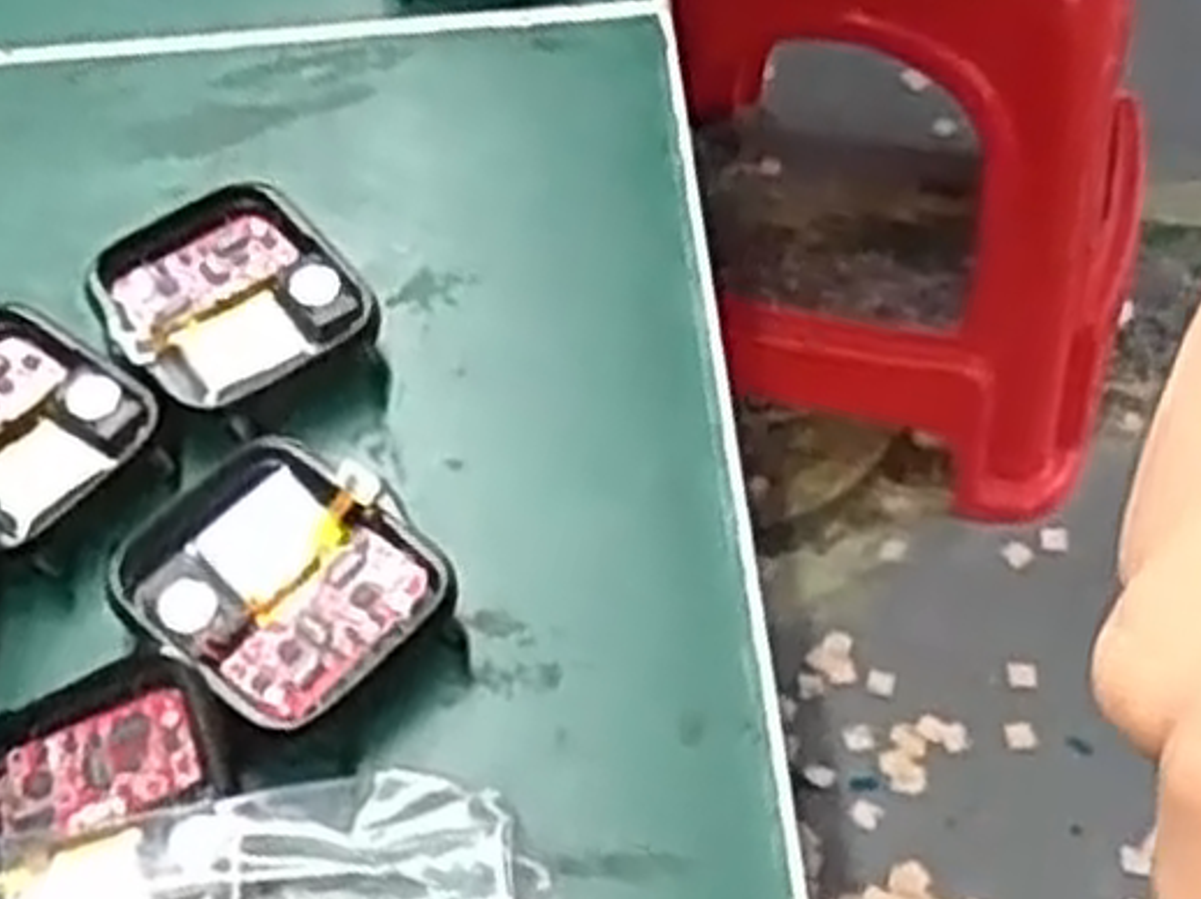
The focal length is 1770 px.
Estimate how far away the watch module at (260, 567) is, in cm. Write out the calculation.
Edge pixels: (182, 662), (388, 490)
Physical size: about 3.9 cm
Size in the image = sqrt((388 - 182)^2 + (662 - 490)^2) = 268 px
Distance = focal length * physical size / size in the image = 1770 * 3.9 / 268 = 25.8 cm
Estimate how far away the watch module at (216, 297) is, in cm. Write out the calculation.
Edge pixels: (118, 356), (331, 245)
Physical size: about 3.9 cm
Size in the image = sqrt((331 - 118)^2 + (356 - 245)^2) = 240 px
Distance = focal length * physical size / size in the image = 1770 * 3.9 / 240 = 28.8 cm
